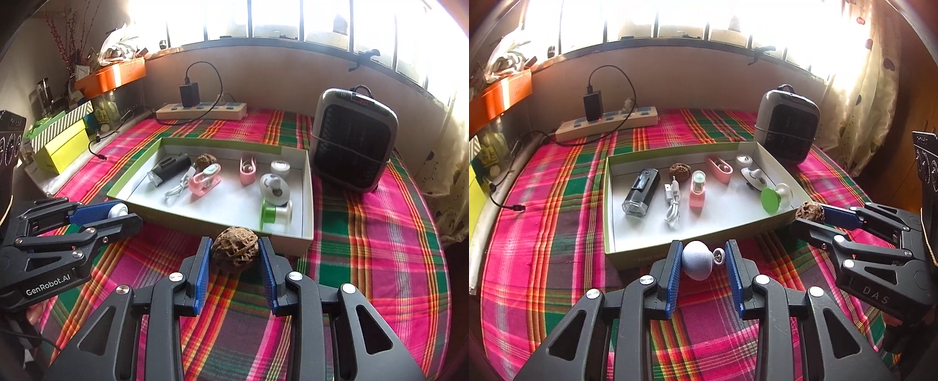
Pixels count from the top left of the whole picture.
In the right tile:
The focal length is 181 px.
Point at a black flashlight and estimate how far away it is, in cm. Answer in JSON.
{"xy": [642, 190], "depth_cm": 19.6}
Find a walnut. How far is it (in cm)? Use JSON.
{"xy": [679, 171], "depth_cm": 22.8}
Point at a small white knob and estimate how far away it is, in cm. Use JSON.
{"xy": [698, 259], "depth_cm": 10.3}
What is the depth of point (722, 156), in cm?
28.6
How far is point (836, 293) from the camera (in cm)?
14.9
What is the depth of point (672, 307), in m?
0.071
